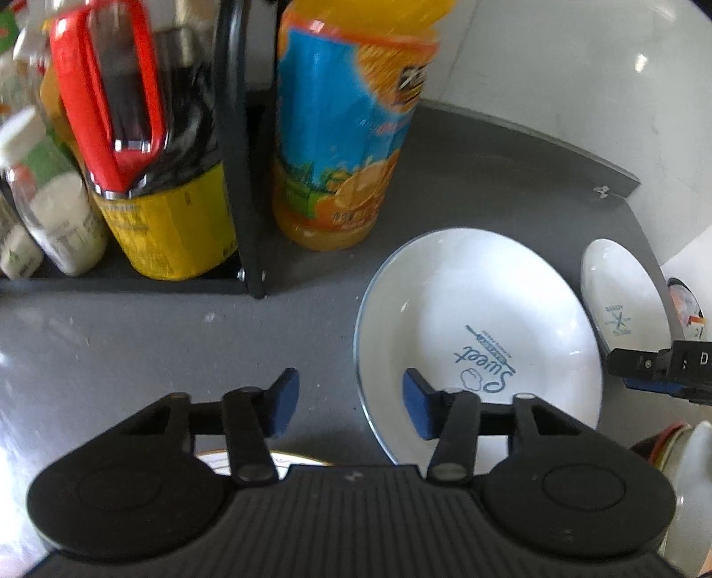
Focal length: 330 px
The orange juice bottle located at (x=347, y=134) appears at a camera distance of 15.1 cm.
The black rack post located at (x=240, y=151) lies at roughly 11.7 cm from the camera.
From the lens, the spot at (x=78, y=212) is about 16.9 cm away.
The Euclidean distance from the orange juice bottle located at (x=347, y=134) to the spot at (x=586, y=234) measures 34.5 cm.
